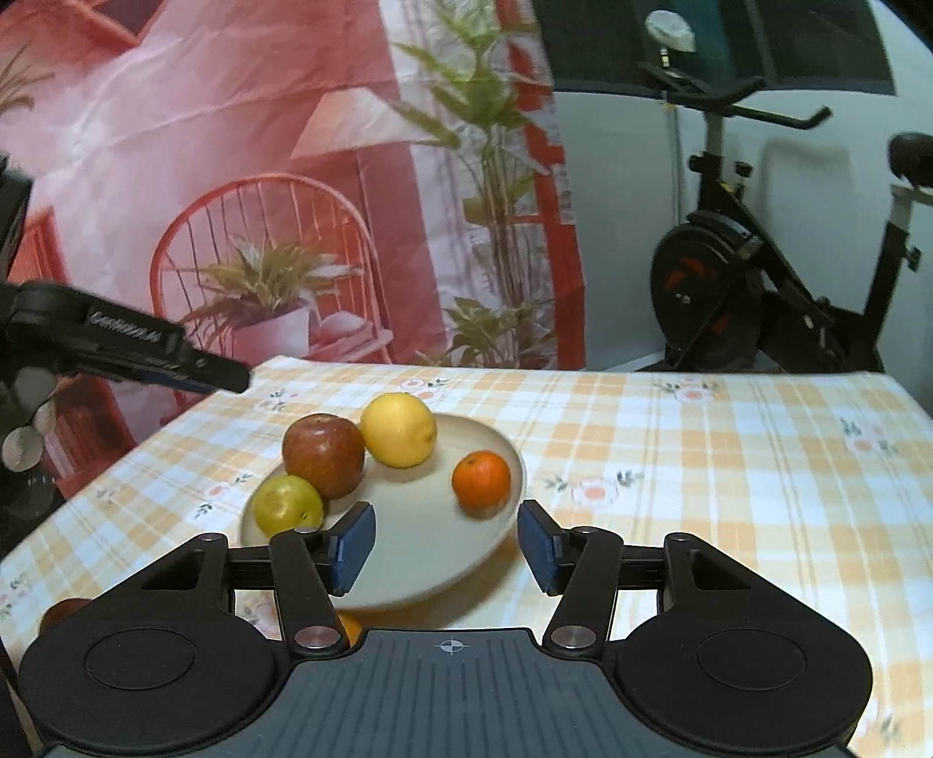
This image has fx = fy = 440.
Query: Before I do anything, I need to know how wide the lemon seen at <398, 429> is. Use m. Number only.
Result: 0.055
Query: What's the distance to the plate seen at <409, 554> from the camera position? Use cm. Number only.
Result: 25.4
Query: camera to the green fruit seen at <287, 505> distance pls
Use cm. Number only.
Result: 25.9
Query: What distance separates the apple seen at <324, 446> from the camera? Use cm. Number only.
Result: 28.9
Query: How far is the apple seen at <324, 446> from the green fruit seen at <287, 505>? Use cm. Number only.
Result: 4.9
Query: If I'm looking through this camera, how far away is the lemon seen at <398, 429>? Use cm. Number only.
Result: 31.1
